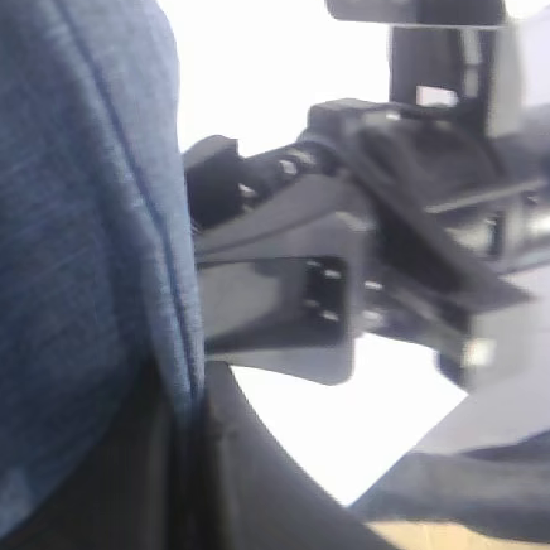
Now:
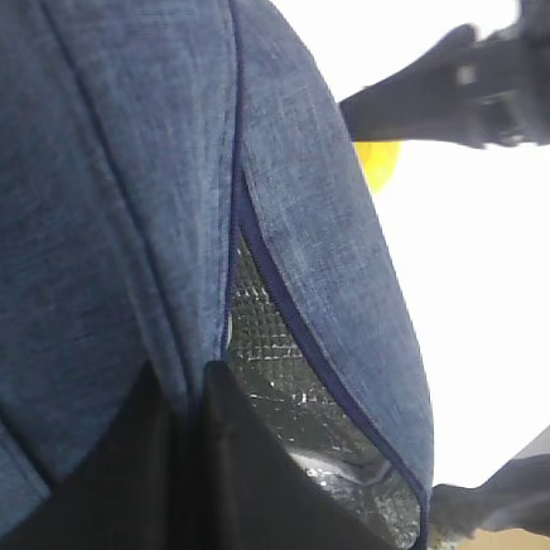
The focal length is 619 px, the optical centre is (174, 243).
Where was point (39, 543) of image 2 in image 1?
on the gripper
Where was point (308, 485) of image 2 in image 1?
on the gripper
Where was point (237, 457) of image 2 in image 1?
on the gripper
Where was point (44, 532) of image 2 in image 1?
on the gripper
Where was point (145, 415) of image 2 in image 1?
on the gripper
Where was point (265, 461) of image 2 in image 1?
on the gripper
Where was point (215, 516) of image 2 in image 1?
on the gripper
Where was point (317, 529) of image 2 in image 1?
on the gripper
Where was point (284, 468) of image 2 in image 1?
on the gripper
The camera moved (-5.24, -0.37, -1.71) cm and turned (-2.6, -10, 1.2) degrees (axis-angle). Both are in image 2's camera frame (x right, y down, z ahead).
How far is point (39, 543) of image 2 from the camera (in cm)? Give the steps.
Same point in image 1: it moves with the camera, so can't triangulate
Depth by eye: about 6.4 cm
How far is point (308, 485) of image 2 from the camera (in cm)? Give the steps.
Same point in image 1: it moves with the camera, so can't triangulate
Depth by eye: about 7.7 cm
